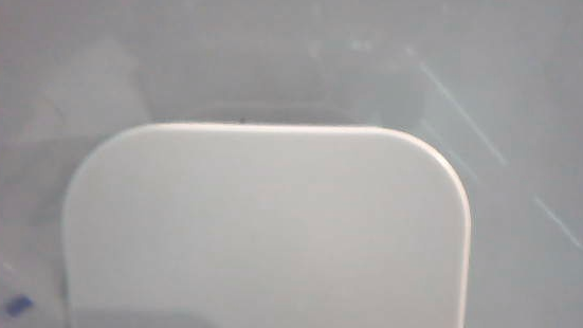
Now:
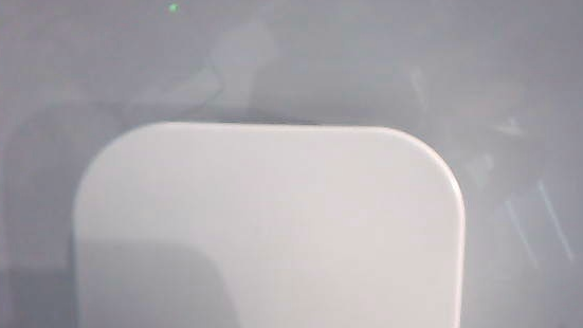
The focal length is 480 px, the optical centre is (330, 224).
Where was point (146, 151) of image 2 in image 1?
moved
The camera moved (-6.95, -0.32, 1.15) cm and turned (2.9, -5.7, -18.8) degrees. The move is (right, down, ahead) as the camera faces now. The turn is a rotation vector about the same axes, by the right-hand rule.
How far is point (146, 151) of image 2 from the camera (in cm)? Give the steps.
In image 1: it moved, so can't triangulate
Depth by eye ≈ 7.7 cm
